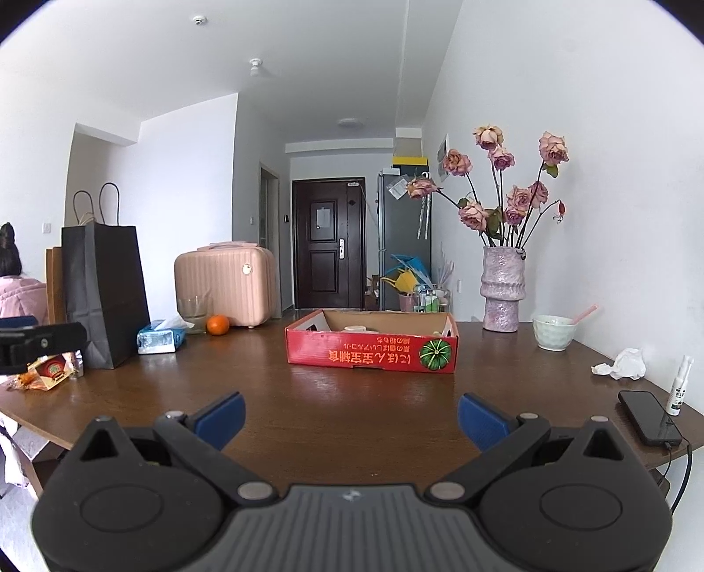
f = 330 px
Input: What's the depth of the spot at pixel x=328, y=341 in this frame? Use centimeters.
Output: 60.7 centimeters
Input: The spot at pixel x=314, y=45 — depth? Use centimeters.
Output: 195.1 centimeters
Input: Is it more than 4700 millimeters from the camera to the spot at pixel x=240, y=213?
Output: no
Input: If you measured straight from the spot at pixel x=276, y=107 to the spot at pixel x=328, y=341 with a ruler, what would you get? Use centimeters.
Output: 368.8 centimeters
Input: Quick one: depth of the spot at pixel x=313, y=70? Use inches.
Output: 94.2 inches
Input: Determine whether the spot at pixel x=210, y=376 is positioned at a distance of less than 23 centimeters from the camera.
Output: no
